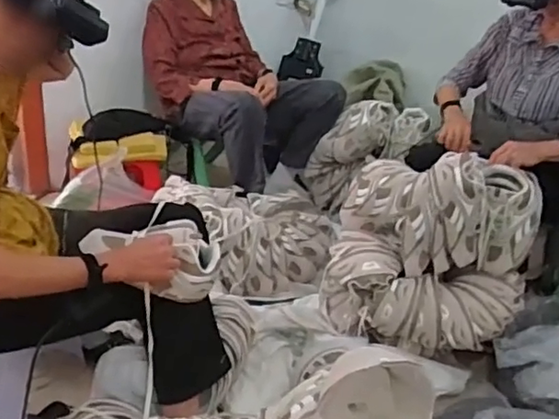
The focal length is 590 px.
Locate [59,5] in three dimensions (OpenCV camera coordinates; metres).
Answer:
(-0.289, -0.267, 0.762)

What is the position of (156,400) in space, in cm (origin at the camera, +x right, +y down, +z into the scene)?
(-22.4, 34.7, 106.3)

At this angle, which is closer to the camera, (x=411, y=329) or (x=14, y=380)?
(x=14, y=380)

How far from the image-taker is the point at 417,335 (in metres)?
1.27

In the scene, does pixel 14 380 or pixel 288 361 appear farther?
pixel 288 361

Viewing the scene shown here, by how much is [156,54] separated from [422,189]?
1.12m

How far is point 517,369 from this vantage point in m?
1.23

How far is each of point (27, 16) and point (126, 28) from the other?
134.7 cm

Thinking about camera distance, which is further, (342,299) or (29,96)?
(29,96)

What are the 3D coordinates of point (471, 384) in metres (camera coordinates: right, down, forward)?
(0.418, 0.382, 1.299)

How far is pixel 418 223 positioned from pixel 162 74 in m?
1.02

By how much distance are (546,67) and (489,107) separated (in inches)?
6.49

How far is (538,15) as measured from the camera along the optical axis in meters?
1.45

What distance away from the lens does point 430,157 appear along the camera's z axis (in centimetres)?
141.0

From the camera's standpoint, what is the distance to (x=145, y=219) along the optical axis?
110.0 centimetres

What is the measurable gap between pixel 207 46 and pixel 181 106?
9.34 inches

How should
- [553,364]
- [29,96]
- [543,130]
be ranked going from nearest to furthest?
1. [553,364]
2. [543,130]
3. [29,96]

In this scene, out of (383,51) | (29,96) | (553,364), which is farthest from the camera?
(383,51)

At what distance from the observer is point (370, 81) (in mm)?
2121

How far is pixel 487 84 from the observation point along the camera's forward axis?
154.5 cm

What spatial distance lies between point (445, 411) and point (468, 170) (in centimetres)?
50.5

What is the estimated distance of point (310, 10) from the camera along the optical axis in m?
2.37

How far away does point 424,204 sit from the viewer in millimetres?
1227
